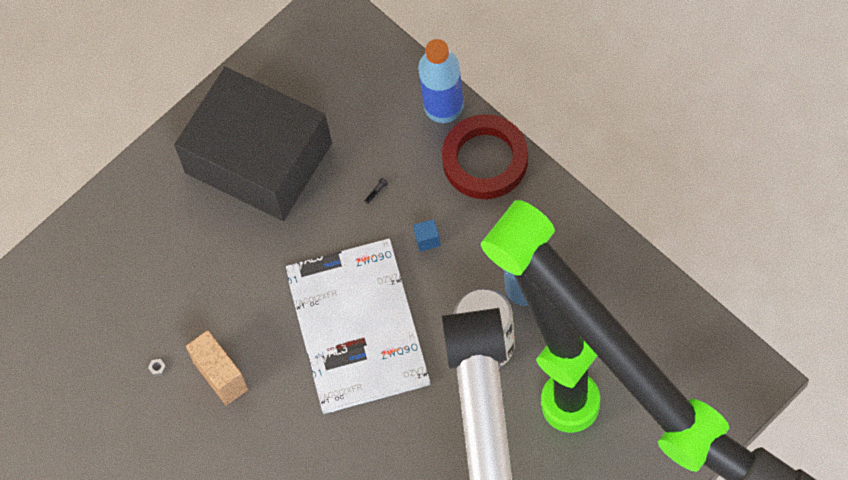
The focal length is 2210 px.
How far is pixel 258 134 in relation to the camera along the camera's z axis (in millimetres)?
2902

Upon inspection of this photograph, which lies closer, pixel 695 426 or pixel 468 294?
pixel 695 426

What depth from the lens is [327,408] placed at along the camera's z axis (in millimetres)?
2828

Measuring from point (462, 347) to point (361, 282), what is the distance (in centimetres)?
78.7

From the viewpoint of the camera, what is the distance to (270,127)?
2905 millimetres

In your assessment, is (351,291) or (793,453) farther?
(793,453)

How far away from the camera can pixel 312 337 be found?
2868mm

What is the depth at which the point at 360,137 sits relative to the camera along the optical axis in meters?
2.992

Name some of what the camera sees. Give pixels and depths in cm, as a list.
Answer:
- book (357,326): 287.0 cm
- box (254,143): 289.7 cm

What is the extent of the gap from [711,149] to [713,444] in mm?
1506

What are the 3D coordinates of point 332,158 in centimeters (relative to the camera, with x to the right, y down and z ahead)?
(-12.3, -11.0, 298.2)

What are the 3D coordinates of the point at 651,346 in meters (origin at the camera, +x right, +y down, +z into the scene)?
(0.293, 0.137, 2.847)

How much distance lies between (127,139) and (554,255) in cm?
174.0

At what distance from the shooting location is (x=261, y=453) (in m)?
2.823

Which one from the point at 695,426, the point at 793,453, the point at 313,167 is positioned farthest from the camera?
the point at 793,453

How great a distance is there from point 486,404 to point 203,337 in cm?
78.2

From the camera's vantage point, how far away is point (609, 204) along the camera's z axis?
3904 mm

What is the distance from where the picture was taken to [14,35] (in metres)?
4.117
